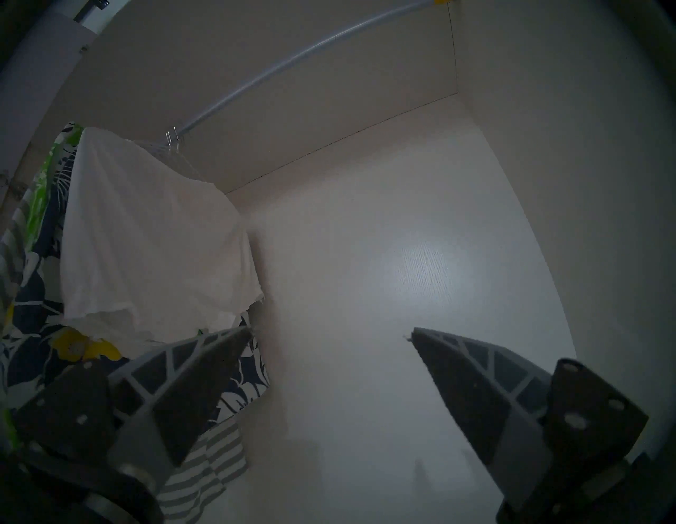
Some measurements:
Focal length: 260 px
| proximity winner point (229,369) vs point (243,108) | Point (229,369). |
| depth of point (206,359) | 8.1 centimetres. |
| depth order point (447,154) vs point (194,355) - farther | Point (447,154). |
